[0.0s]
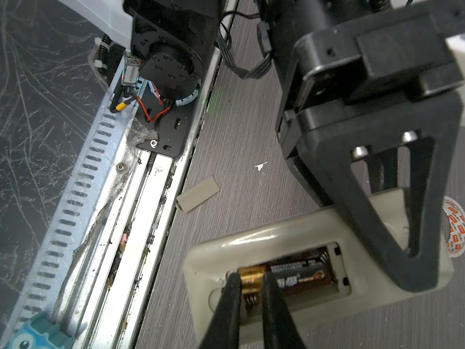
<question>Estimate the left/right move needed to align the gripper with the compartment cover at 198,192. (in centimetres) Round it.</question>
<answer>left: 7 cm</answer>
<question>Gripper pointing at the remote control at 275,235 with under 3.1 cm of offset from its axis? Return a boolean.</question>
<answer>true</answer>
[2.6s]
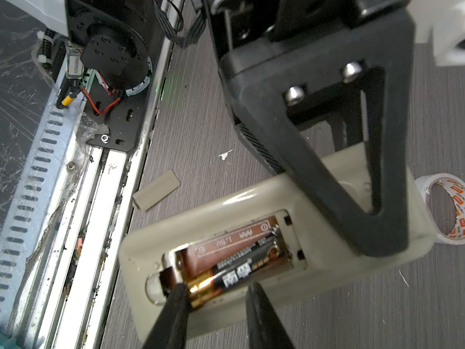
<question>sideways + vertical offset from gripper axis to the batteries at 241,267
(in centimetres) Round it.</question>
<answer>right: 1 cm, up: 1 cm</answer>
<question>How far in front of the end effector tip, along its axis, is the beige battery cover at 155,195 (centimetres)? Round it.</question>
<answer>approximately 19 cm</answer>
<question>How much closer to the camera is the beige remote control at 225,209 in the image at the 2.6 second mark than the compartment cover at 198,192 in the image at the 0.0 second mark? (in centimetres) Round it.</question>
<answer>19 cm</answer>
